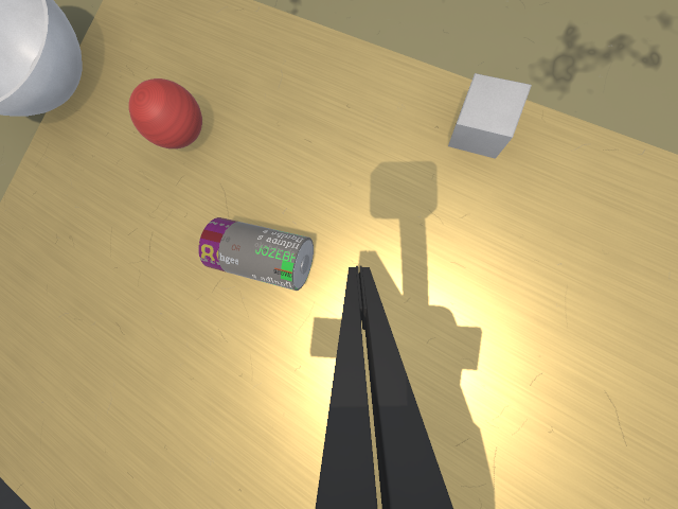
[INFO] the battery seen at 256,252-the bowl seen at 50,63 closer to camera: The battery
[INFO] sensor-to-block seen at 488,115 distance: 152 millimetres
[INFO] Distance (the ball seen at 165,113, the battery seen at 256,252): 106 millimetres
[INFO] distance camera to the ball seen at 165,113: 182 millimetres
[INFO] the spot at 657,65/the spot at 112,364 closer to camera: The spot at 657,65
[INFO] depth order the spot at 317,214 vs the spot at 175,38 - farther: The spot at 175,38
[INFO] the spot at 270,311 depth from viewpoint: 197 millimetres
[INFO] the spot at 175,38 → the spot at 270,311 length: 223 millimetres
